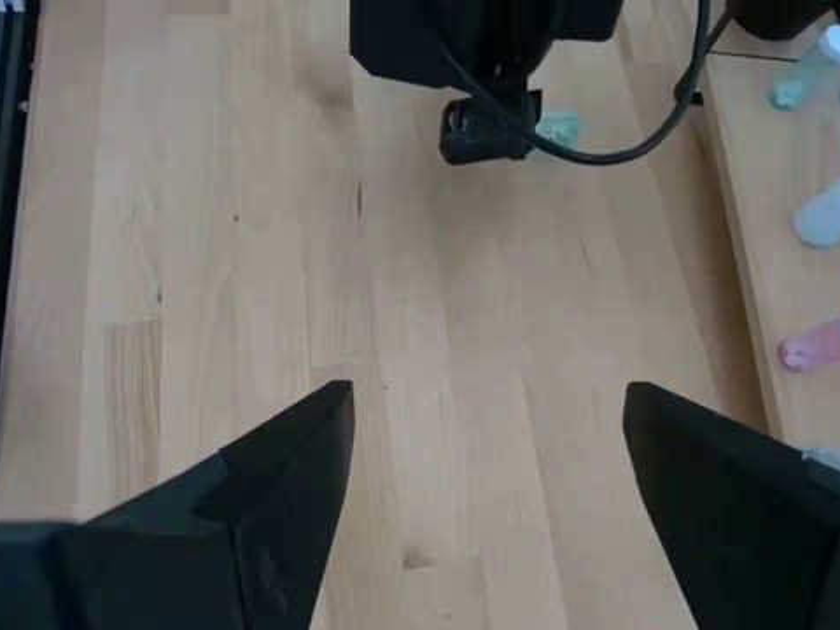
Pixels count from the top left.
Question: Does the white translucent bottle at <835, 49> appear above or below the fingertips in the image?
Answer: In the image, the white translucent bottle at <835, 49> is above the fingertips.

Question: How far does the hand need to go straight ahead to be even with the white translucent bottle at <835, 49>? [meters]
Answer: 0.329 m in the pointing direction.

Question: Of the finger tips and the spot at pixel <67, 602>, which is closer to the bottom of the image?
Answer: The spot at pixel <67, 602> is nearer the bottom of the image than the finger tips.

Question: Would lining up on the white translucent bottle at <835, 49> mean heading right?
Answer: Yes.

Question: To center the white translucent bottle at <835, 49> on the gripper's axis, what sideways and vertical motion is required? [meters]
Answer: It's 0.259 m to the right and 0.088 m up.

